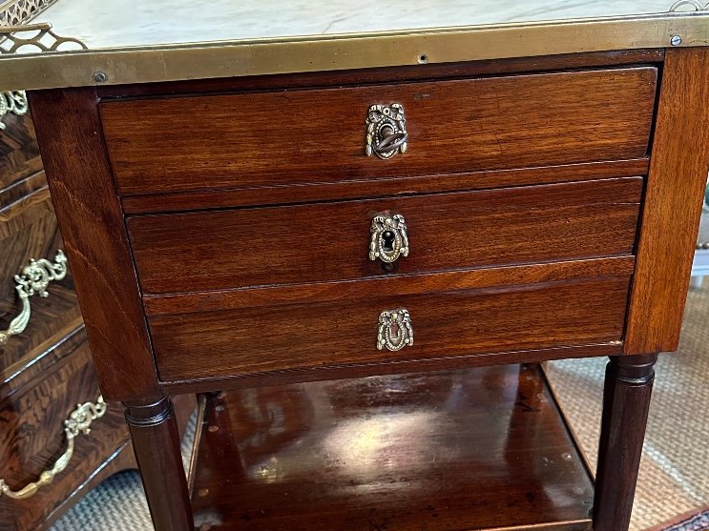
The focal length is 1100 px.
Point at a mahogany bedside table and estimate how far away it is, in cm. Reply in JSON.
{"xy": [376, 224], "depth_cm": 68.4}
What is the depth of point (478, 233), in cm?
69.9
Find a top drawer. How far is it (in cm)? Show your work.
Location: (348, 112)
Opposite edges: (110, 150), (651, 112)
Size in pixels = sqrt((651 - 110)**2 + (150 - 112)**2) = 542 px
True size ~ 32.3 cm
Distance from the camera = focal length * true size / size in pixels = 1100 * 32.3 / 542 = 65.6 cm
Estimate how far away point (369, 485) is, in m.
0.901
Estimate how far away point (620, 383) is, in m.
0.781
